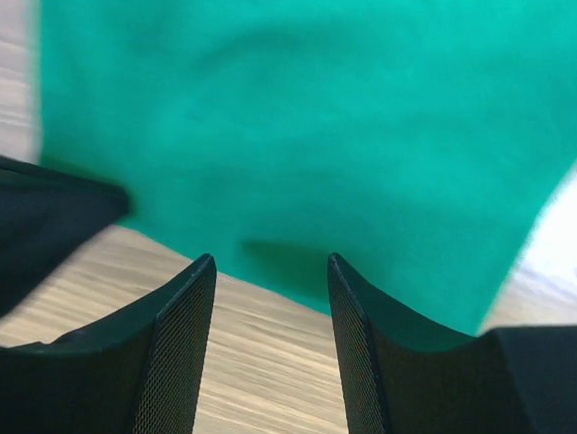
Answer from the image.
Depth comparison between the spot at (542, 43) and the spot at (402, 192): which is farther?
the spot at (402, 192)
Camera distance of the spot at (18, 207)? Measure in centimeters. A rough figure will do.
15 cm
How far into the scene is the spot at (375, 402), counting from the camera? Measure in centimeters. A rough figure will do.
7 cm
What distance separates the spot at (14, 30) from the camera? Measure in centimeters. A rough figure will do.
19 cm
